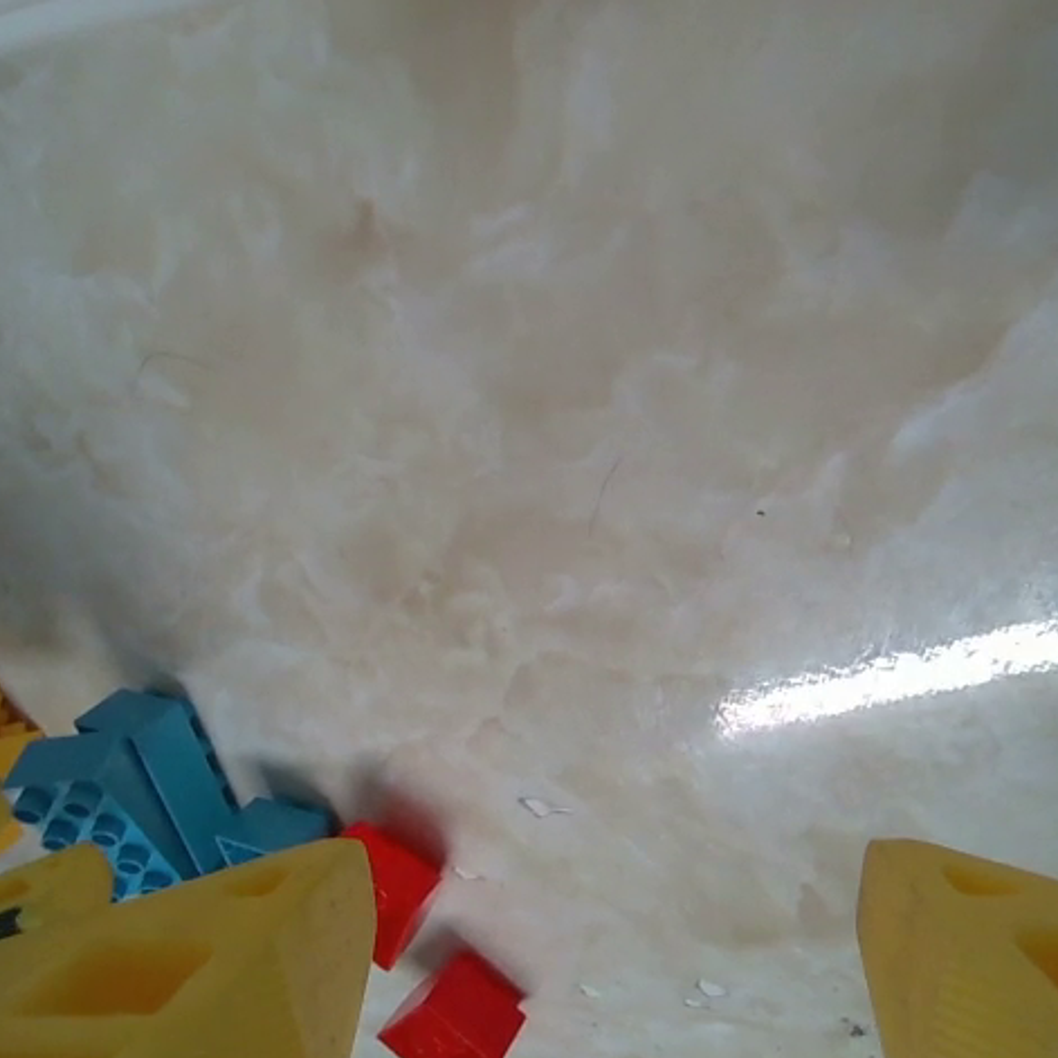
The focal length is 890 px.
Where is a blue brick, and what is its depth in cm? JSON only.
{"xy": [268, 825], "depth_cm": 28.7}
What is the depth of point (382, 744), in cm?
26.3
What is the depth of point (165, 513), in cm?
25.4
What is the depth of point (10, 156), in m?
0.211
